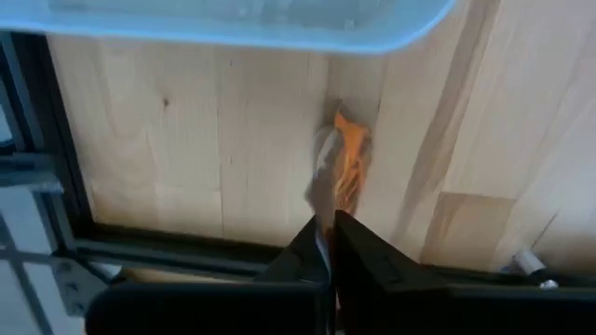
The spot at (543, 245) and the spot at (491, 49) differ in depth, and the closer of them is the spot at (491, 49).
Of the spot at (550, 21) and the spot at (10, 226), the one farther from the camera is the spot at (10, 226).
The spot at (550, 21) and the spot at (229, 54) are 6.4 inches apart.
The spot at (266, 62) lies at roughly 6.5 inches from the camera.
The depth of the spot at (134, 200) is 8.3 inches.
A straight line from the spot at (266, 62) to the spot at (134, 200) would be 5.3 inches long.
